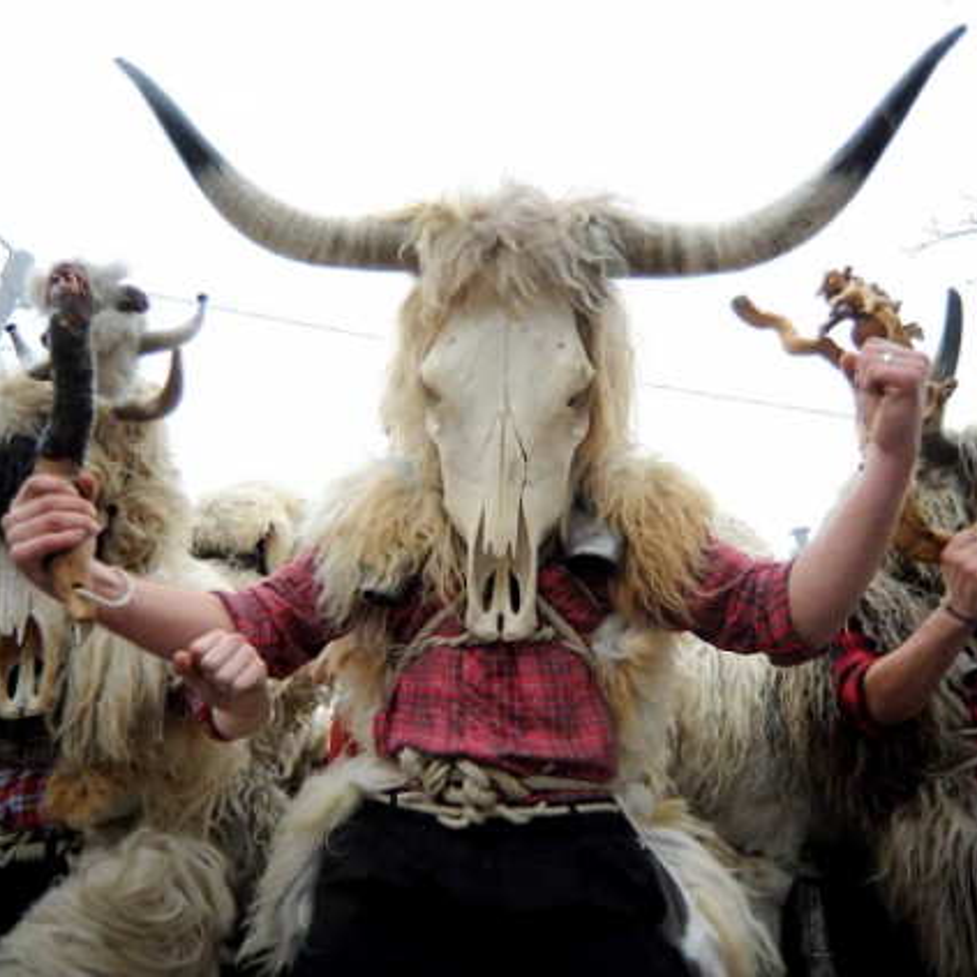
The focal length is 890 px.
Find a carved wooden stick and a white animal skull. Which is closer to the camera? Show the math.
Carved wooden stick: at (70, 416), depth ≈ 102.2 cm
White animal skull: at (506, 446), depth ≈ 117.6 cm
Depths: 102.2 < 117.6
Closer: carved wooden stick
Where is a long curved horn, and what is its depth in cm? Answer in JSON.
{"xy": [791, 206], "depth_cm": 120.8}
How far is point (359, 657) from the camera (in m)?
1.310
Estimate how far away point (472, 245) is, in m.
1.249
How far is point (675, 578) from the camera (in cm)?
121.3
